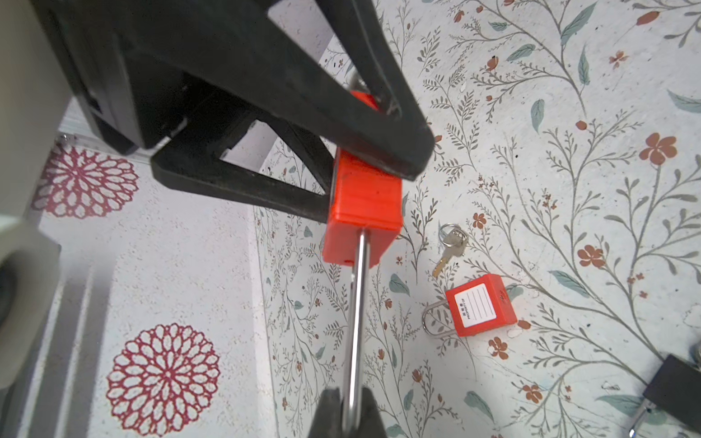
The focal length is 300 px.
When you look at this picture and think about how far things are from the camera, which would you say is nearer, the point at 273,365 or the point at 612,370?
point at 612,370
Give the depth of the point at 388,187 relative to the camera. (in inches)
3.5
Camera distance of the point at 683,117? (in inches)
7.6
